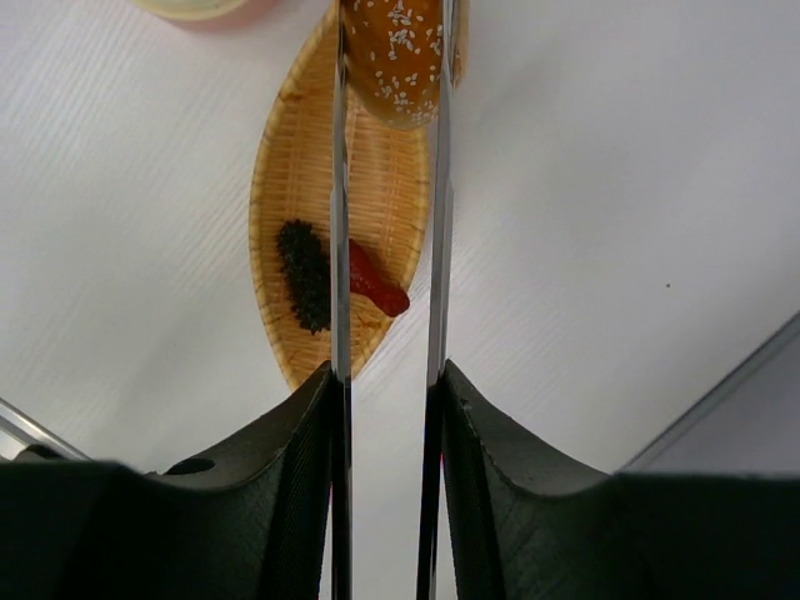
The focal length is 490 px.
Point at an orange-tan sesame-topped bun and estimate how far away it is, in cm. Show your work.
Position in the image: (393, 36)
Endpoints: (346, 64), (440, 64)
Size in the image = 440 - 346 = 94 px
Physical size ≈ 3.3 cm
Distance from the camera = focal length × physical size / size in the image = 490 × 3.3 / 94 = 17.2 cm
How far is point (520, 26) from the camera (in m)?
0.295
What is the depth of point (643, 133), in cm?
31.2
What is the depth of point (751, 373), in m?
0.359
